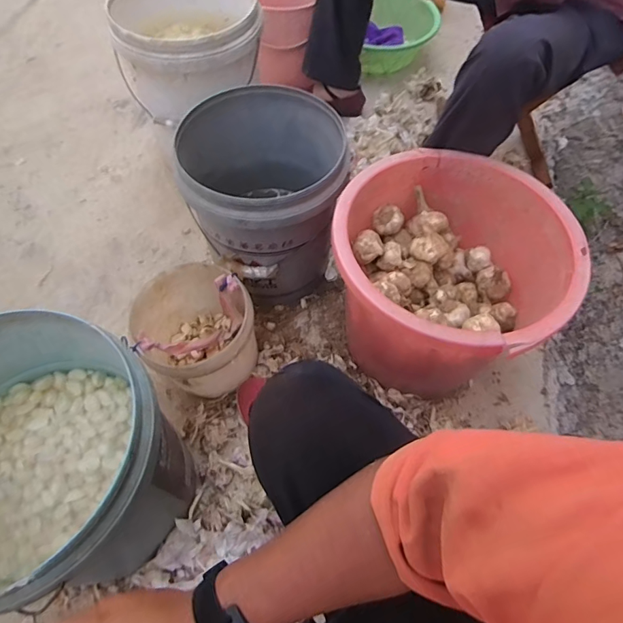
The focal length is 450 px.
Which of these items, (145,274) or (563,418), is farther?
(145,274)

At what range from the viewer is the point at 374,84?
4.701 feet

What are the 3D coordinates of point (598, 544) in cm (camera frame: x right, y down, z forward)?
(11.1, 9.0, 17.2)

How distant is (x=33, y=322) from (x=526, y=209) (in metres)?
0.736

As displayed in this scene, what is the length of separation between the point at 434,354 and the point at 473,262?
267 millimetres

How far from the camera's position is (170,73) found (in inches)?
34.67

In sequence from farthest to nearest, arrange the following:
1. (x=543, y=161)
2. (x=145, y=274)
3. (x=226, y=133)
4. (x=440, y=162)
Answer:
(x=543, y=161) → (x=145, y=274) → (x=226, y=133) → (x=440, y=162)

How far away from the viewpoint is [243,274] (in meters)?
0.816

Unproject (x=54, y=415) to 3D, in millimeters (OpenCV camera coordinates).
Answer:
(-358, 144, 622)

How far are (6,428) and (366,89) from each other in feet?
4.390

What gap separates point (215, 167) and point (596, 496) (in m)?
0.823

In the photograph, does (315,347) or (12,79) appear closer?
(315,347)

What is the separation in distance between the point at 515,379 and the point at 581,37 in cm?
61.1

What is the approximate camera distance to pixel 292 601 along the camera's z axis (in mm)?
308

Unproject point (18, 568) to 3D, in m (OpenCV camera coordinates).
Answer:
(-0.359, 0.315, 0.547)

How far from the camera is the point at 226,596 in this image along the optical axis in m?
0.320

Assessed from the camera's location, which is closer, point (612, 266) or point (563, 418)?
point (563, 418)

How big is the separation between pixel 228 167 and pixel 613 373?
841 millimetres

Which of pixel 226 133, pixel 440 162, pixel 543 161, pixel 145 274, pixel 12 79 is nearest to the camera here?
pixel 440 162

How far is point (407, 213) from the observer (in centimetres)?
80.5

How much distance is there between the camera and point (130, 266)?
40.47 inches

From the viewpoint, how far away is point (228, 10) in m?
1.025

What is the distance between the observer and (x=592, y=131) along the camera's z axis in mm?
1226
